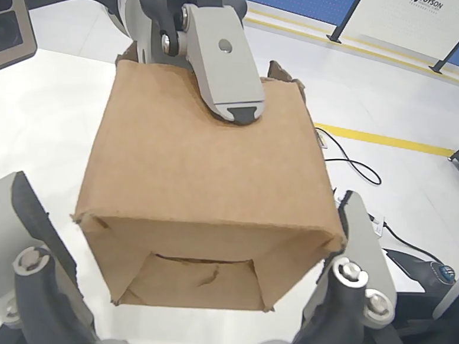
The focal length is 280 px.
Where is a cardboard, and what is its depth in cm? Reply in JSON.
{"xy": [193, 210], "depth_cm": 8.0}
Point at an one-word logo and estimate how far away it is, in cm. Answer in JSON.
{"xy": [419, 0], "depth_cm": 272.4}
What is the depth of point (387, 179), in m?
1.591
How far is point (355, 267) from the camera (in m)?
0.081
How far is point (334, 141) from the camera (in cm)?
171.4
